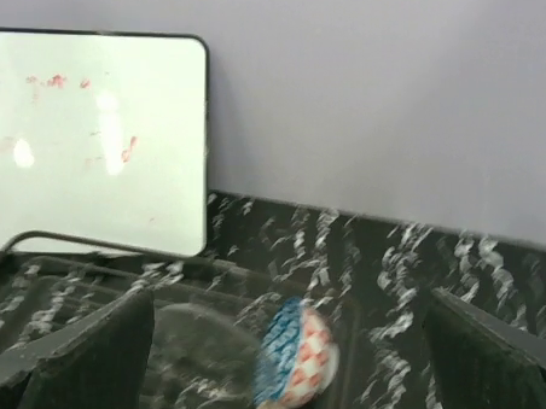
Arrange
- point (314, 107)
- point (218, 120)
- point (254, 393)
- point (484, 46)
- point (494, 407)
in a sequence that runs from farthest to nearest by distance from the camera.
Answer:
point (218, 120), point (314, 107), point (484, 46), point (254, 393), point (494, 407)

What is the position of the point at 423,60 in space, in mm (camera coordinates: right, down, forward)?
(190, -181, 601)

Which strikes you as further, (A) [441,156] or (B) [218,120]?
(B) [218,120]

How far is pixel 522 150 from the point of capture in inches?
25.39

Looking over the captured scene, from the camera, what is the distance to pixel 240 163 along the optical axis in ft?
2.533

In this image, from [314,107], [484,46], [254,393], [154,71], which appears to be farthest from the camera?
[314,107]

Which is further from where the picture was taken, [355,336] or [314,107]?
[314,107]

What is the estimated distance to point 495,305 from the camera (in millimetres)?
635

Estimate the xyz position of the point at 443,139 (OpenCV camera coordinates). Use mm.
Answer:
(240, -91, 662)

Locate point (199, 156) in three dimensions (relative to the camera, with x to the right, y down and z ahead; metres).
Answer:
(-0.097, -0.064, 0.643)

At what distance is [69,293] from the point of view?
0.630 m

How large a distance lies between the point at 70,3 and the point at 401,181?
0.528m

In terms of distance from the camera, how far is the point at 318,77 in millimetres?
649

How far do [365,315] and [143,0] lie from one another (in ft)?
1.655

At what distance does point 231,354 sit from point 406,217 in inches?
14.60

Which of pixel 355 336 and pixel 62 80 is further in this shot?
pixel 62 80

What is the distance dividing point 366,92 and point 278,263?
0.268 metres

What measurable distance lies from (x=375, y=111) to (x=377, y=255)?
0.210 meters

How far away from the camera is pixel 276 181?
780mm

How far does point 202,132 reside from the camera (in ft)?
2.097

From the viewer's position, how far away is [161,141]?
0.642 metres

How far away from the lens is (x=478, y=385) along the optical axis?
10.1 cm

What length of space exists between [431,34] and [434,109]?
101 mm
